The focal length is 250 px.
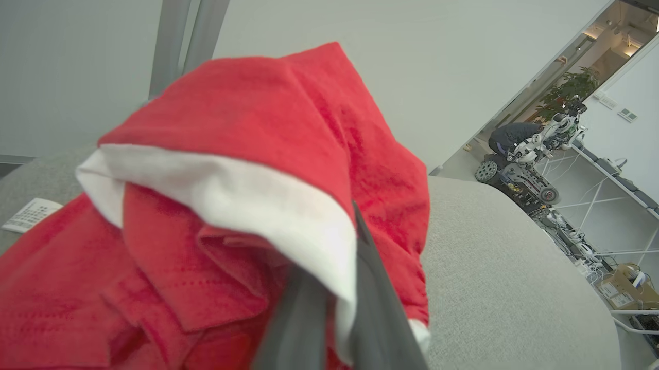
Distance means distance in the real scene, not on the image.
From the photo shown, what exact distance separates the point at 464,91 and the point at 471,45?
0.15 meters

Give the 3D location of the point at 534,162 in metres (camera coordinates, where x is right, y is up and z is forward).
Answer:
(1.663, 0.176, 2.004)

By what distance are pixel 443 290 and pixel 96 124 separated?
0.57 meters

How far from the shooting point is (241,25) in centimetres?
39.6

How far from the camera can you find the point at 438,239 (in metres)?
0.32

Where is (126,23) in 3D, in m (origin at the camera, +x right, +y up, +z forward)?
(-0.282, 0.223, 0.334)

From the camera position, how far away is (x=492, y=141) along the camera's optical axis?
238.5 centimetres

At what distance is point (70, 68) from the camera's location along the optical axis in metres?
0.34

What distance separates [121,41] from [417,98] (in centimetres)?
63.4

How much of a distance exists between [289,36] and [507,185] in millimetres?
2280

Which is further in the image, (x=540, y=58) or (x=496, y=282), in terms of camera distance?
(x=540, y=58)

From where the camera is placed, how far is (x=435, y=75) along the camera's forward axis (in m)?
0.64

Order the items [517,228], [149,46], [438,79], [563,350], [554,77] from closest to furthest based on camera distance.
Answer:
[563,350] < [149,46] < [517,228] < [438,79] < [554,77]

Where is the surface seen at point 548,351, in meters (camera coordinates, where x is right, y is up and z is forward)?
(0.247, -0.189, 0.272)

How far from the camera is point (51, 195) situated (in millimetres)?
160

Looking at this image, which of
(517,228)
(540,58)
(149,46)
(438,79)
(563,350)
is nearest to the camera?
(563,350)

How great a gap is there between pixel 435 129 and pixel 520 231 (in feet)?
1.41

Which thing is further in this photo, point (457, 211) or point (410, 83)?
point (410, 83)

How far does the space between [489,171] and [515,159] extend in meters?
0.21

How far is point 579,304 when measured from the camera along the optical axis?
41.4cm

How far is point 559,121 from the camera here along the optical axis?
6.114 feet

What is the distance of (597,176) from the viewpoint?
96.75 inches

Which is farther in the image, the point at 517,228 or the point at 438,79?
the point at 438,79
